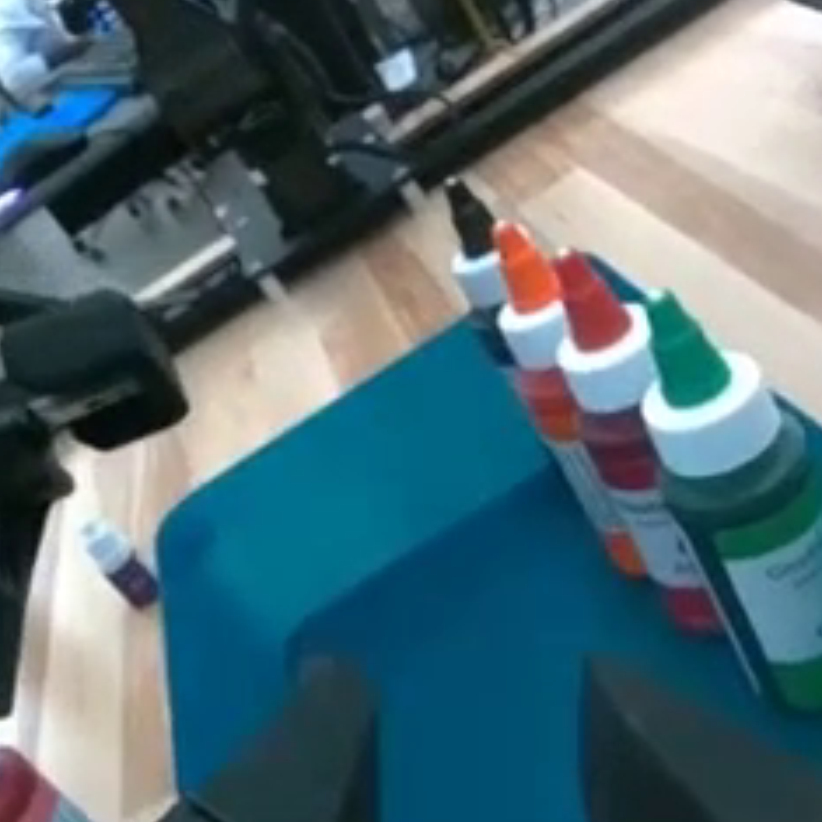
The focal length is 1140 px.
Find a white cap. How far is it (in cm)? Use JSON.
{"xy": [711, 438], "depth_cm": 24.6}
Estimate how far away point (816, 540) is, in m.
0.258
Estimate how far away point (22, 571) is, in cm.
34.3
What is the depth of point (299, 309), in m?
0.698
